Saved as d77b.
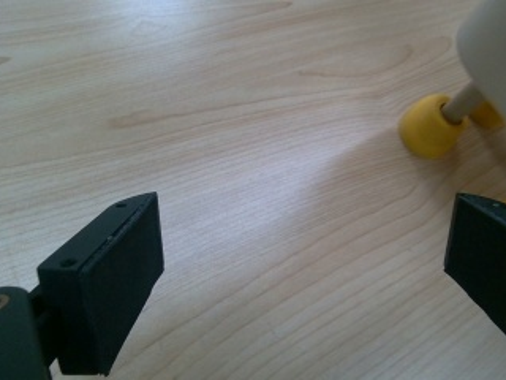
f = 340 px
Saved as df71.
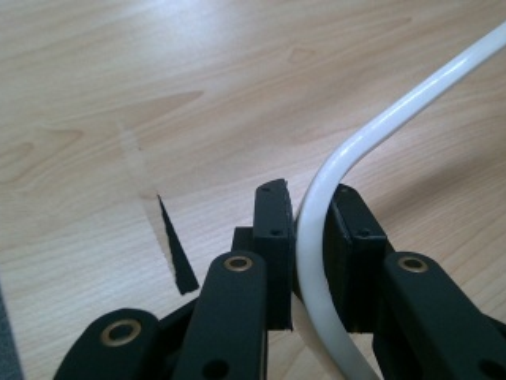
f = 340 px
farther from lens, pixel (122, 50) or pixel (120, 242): Pixel (122, 50)
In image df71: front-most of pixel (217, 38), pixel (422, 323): Pixel (422, 323)
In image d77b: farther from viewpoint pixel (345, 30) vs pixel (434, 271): Pixel (345, 30)
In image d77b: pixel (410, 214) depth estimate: 19.3 cm
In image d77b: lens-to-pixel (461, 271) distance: 8.7 cm
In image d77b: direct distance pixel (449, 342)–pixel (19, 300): 18.6 cm
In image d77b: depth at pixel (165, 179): 17.4 cm
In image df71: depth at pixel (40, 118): 19.6 cm
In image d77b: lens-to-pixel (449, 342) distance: 16.8 cm
